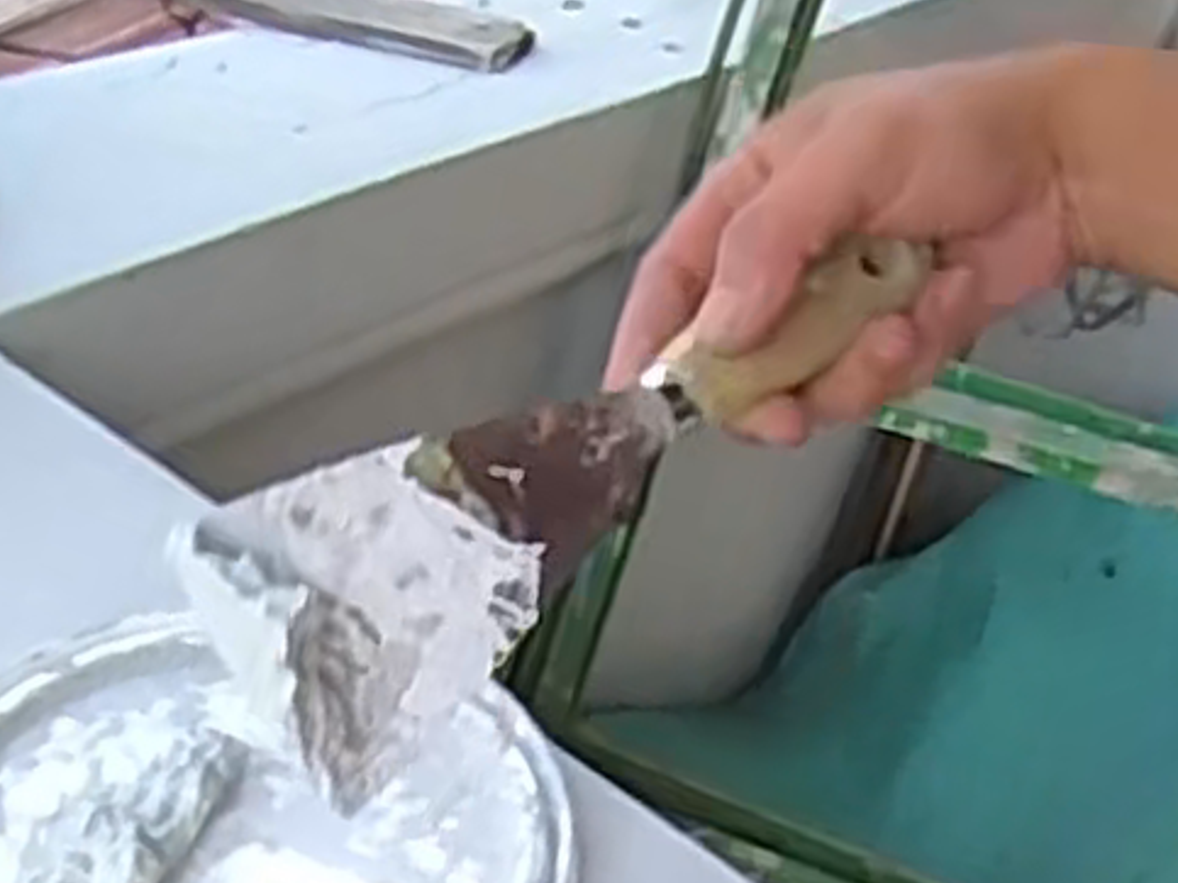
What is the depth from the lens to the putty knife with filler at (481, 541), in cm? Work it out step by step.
Edge pixels: (317, 792), (913, 243)
Physical span parallel to the image plane ≈ 18.8 cm
Apparent span = √((913 - 317)² + (792 - 243)²) = 810 px
Focal length ≈ 1730 px
Depth = focal length · physical span / apparent span = 1730 · 18.8 / 810 = 40.2 cm
